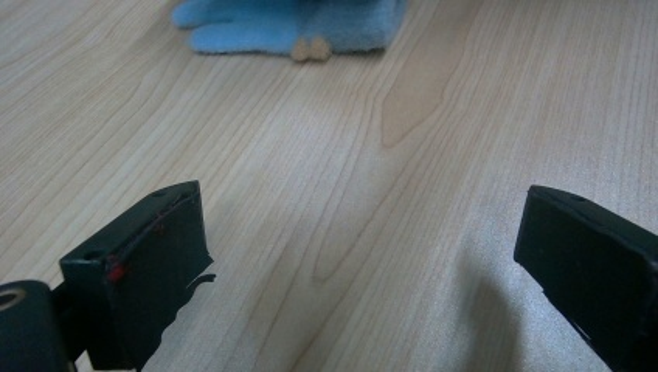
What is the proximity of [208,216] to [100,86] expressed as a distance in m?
0.107

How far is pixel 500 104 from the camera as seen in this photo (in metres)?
0.137

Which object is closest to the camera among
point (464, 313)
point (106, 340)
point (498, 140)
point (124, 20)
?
point (106, 340)

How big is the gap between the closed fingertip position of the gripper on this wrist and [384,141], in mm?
35

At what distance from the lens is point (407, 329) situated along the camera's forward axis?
0.100m

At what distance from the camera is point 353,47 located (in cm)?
15.8

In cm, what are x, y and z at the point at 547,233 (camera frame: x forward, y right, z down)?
(7.7, 5.1, 1.1)

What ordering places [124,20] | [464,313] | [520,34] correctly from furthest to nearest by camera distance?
[124,20] → [520,34] → [464,313]

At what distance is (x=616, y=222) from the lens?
0.214 ft

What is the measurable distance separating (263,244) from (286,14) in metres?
0.118

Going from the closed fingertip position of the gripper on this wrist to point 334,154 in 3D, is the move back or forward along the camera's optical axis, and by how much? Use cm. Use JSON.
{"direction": "forward", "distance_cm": 2.2}

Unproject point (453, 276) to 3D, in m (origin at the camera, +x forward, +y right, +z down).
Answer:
(0.106, 0.040, 0.029)

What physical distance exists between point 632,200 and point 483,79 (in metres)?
0.070

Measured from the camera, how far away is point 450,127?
0.134m

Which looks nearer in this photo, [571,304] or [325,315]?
[571,304]

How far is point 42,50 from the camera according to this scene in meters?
0.196

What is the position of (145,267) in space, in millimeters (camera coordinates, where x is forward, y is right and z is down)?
(66, -36, 16)

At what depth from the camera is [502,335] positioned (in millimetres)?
96

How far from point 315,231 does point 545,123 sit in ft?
0.325

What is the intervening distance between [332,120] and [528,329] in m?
0.101

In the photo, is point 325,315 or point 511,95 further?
point 511,95

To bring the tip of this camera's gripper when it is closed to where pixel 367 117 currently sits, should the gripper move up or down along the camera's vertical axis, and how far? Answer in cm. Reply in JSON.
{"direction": "up", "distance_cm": 3.6}

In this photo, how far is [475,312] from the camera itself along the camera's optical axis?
100 millimetres

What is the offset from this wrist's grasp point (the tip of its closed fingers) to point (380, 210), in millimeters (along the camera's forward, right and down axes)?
(8, 8, 2)

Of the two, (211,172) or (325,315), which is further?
(211,172)

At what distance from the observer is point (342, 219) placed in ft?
0.394

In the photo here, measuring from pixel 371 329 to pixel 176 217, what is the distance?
6.5 centimetres
